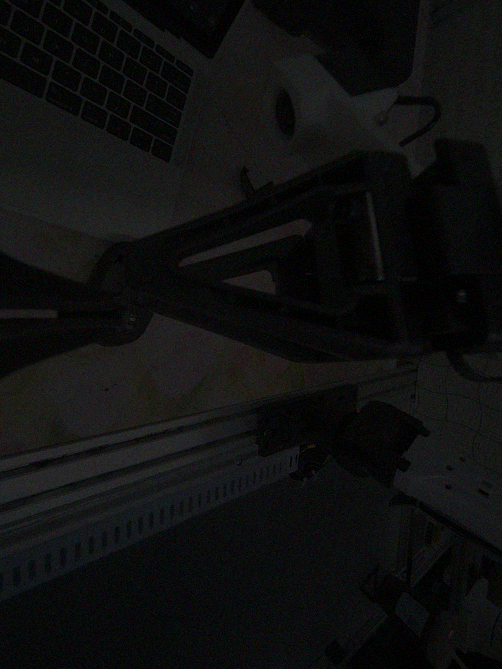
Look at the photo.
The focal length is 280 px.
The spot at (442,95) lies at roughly 538 mm from the camera.
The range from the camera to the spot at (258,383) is 394 mm.
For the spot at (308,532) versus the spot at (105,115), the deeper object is the spot at (308,532).
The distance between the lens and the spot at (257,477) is 415 mm.
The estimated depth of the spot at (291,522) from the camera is 468 mm.
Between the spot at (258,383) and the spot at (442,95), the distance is 686 mm.
